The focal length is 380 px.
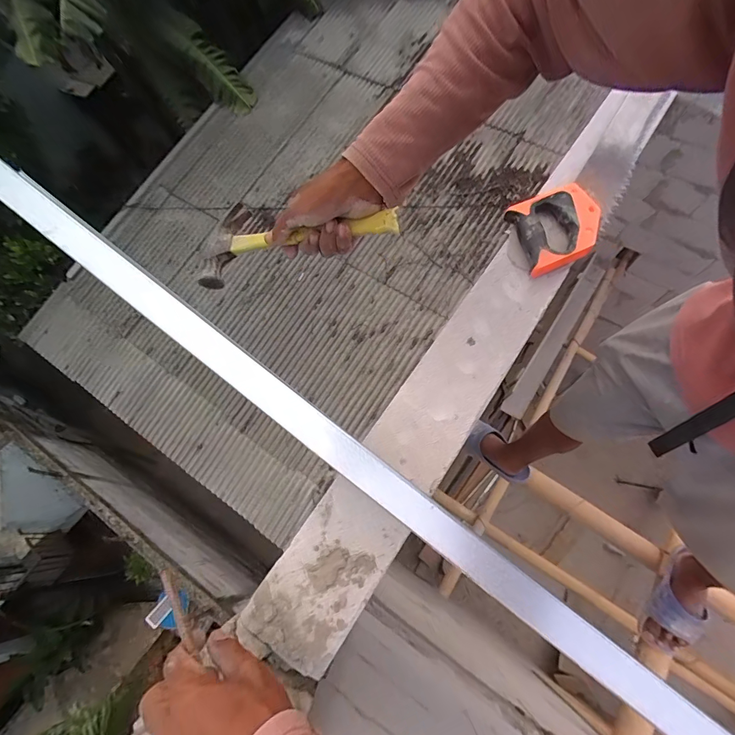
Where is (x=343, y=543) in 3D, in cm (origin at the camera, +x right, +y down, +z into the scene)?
(-2.6, 18.6, 40.2)

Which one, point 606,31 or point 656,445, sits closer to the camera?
point 606,31

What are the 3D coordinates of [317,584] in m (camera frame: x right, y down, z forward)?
(-0.051, 0.221, 0.386)

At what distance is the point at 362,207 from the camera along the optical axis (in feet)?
1.319

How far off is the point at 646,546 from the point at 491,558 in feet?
3.330

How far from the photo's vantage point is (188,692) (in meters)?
0.263

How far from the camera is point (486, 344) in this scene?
0.493 meters

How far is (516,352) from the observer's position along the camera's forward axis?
1.599 ft

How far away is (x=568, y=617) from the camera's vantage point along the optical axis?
1.059 feet

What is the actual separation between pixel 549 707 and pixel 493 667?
236mm

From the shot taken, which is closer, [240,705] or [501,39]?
[240,705]

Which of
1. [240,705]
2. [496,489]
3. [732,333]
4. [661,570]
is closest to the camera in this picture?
[240,705]

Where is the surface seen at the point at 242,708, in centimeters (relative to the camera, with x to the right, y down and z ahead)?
(-8.4, 22.8, 25.4)

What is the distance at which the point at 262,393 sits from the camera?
36.5 cm

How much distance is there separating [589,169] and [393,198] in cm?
39.6

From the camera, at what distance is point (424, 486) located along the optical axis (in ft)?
1.389

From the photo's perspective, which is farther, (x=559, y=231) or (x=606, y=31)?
(x=559, y=231)

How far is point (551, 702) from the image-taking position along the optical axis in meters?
1.577

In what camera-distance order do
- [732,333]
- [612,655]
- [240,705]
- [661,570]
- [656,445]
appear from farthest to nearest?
[661,570] > [656,445] > [732,333] > [612,655] > [240,705]

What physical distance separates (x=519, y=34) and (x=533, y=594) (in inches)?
19.52

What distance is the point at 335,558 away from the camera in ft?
1.289

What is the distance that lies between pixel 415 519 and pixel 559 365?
254.4 cm
